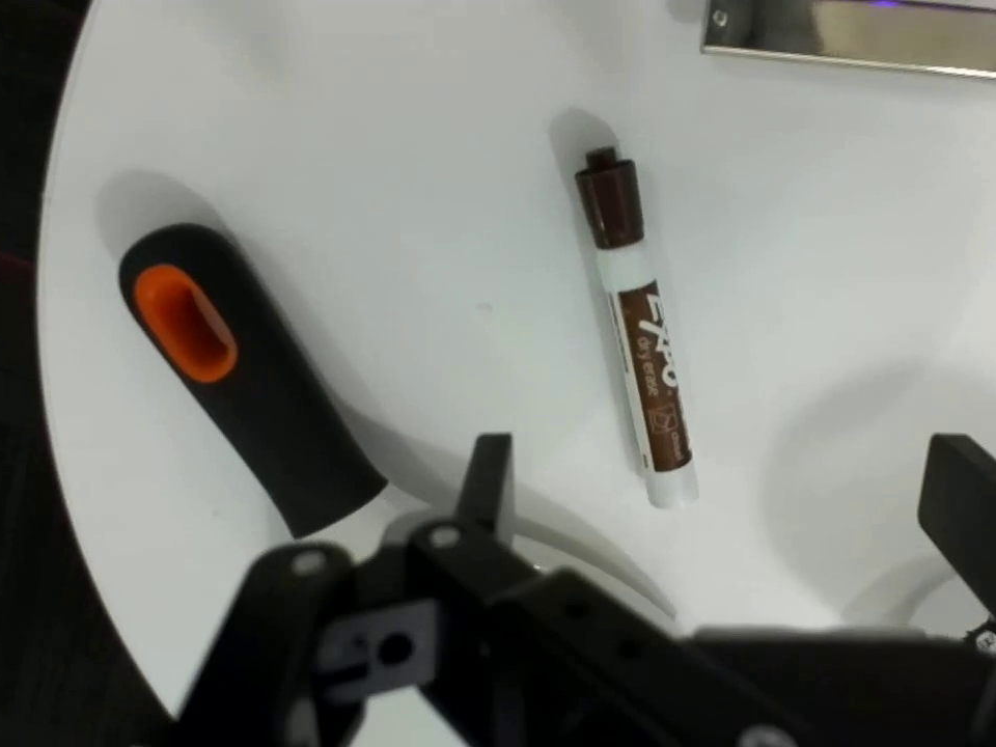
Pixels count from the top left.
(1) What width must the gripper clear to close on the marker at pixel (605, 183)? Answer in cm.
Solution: Looks like 1.6 centimeters.
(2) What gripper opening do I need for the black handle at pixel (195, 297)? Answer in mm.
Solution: Around 33 millimeters across.
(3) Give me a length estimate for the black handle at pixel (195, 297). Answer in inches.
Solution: 4.0 inches, roughly.
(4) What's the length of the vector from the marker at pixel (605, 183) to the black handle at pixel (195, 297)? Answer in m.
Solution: Straight line: 0.128 meters.
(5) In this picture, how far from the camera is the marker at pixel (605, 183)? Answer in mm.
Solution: I'd estimate 223 millimeters.
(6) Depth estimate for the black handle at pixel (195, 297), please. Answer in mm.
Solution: Around 230 millimeters.
